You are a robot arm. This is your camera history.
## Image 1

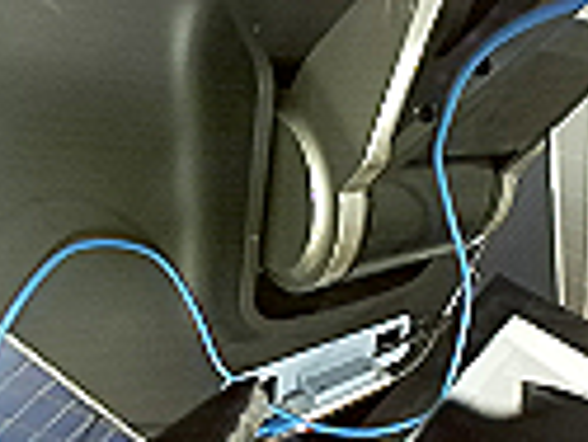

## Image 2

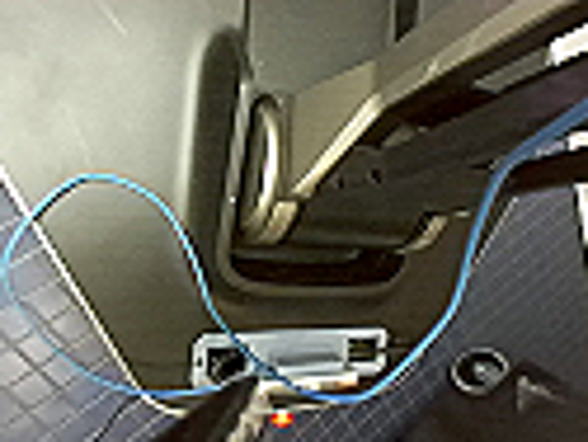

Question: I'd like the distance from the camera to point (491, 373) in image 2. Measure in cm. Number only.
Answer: 100.8

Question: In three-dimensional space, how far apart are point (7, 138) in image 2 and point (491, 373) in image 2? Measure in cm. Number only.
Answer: 107.4

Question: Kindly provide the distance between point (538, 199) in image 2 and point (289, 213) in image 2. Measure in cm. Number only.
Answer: 98.9

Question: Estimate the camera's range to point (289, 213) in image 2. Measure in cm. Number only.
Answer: 32.4

